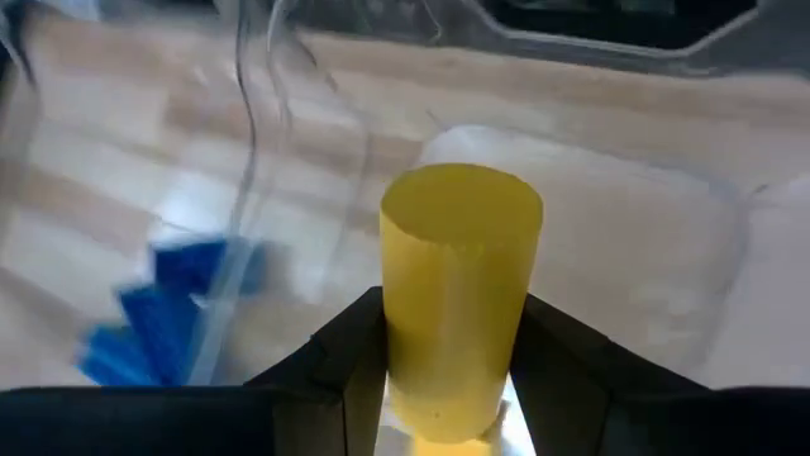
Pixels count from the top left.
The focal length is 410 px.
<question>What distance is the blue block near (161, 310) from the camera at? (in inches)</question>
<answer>8.7</answer>
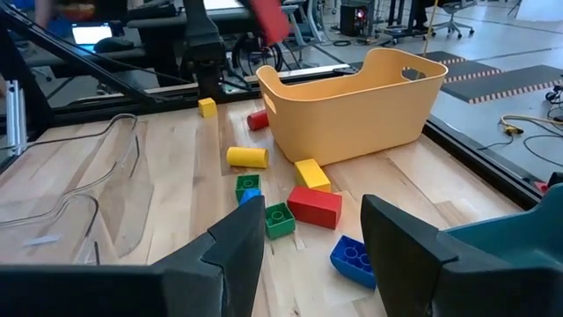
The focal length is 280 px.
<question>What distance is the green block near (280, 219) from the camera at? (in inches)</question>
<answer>12.8</answer>
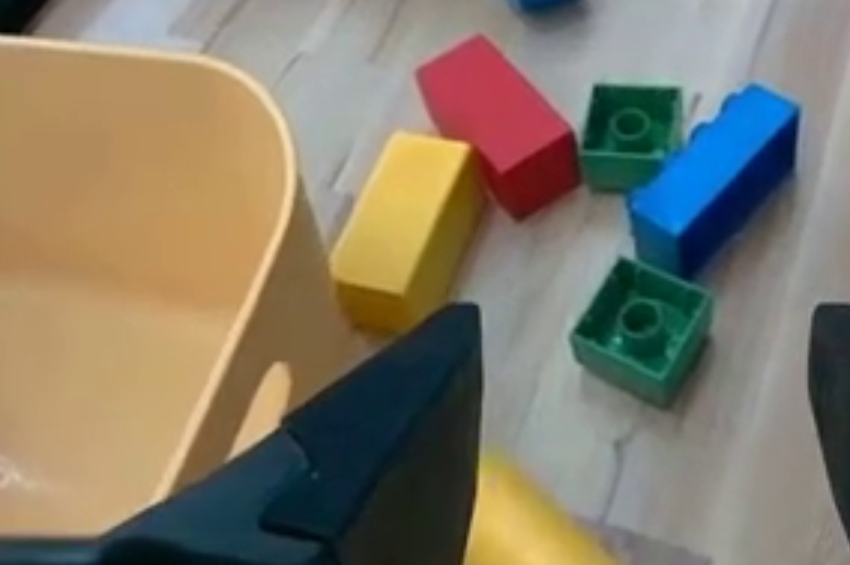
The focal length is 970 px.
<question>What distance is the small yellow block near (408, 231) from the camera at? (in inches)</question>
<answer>12.3</answer>
